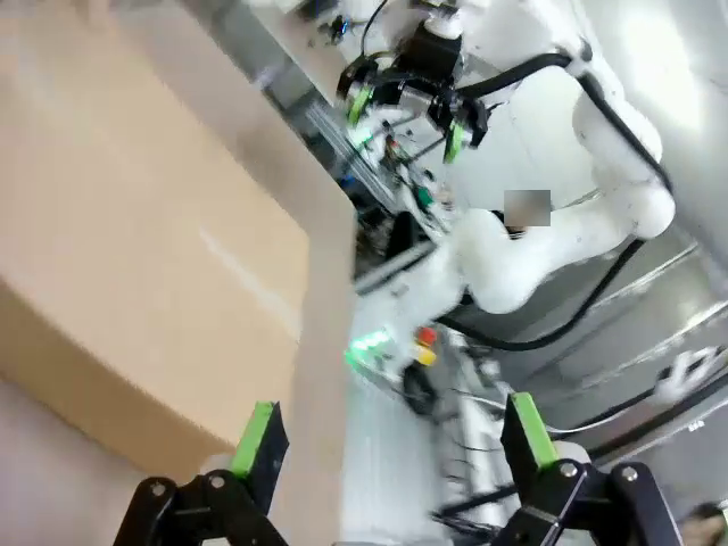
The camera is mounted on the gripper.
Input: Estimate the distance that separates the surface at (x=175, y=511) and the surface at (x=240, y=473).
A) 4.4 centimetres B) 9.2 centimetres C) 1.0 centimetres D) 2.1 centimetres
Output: D
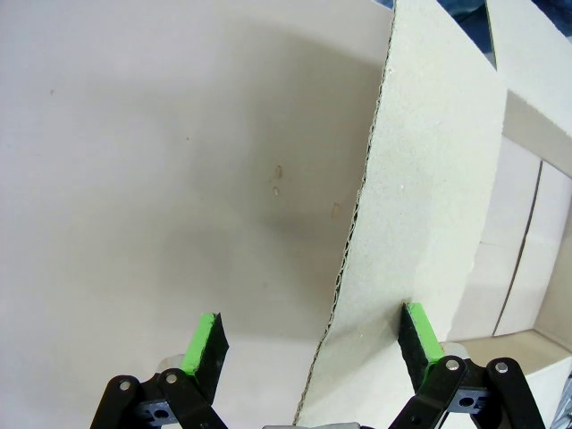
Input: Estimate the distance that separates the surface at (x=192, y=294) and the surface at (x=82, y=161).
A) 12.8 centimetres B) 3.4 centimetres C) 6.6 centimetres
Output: A
